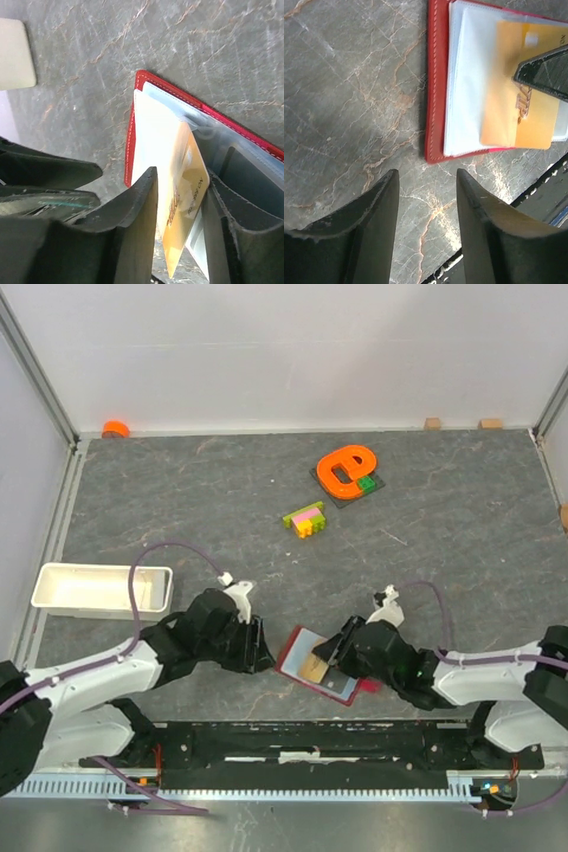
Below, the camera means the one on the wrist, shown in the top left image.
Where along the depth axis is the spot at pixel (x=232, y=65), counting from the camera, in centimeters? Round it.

12cm.

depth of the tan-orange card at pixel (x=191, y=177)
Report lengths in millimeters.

128mm.

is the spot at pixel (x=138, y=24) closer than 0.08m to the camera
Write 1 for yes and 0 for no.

0

